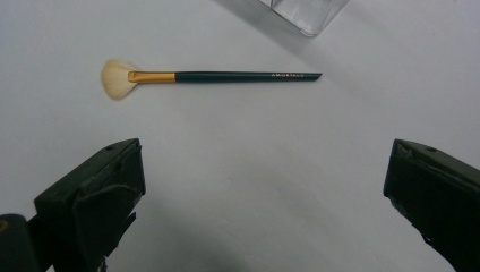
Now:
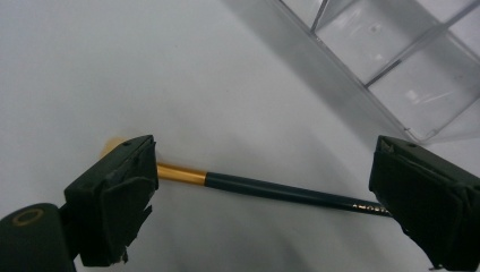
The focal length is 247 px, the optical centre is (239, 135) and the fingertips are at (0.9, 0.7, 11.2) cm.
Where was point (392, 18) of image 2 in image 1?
out of view
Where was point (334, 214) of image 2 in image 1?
[265, 86]
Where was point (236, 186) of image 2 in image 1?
[196, 77]
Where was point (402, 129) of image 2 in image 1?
[298, 30]
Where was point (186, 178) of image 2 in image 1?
[161, 78]
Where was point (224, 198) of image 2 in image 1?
[190, 89]
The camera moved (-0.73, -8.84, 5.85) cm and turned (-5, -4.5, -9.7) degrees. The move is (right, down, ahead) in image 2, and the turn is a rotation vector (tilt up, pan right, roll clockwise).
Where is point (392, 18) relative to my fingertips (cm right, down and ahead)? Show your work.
Match in image 1: out of view, so can't triangulate
Estimated depth ≈ 13.6 cm
Right of the camera = (x − centre x) × depth / focal length = (392 − 239) × 13.6 / 247 = 8.4 cm
Down from the camera = (y − centre y) × depth / focal length = (18 − 135) × 13.6 / 247 = -6.4 cm
Offset = (right, down, depth) − fingertips = (8.4, -6.4, 13.6) − (0.9, 0.7, 11.2) = (7.5, -7.1, 2.4) cm
Is that point where the fingertips would close? no
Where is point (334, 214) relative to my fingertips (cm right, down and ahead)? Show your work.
Match in image 1: (265, 86)
Lens distortion: small
Without the rotation = (265, 86) rotated by (5, 4.5, 9.7) degrees = (296, 69)
Shift in y = 69 − 214 = -145 px
Pixels from centre = 69 − 135 = -66 px
Depth = (focal length × move down − pixels from centre × move ahead) / shift = (247 × (-8.84) − (-66) × 5.85) / (-145) = (-2183.48 − (-386.1)) / (-145) = -1797.38 / (-145) = 12.4 cm
Right of the camera = (x − centre x) × depth / focal length = (334 − 239) × 12.4 / 247 = 4.8 cm
Down from the camera = (y − centre y) × depth / focal length = (214 − 135) × 12.4 / 247 = 4.0 cm
Offset = (right, down, depth) − fingertips = (4.8, 4.0, 12.4) − (0.9, 0.7, 11.2) = (3.9, 3.3, 1.2) cm
Is that point where the fingertips would close? no
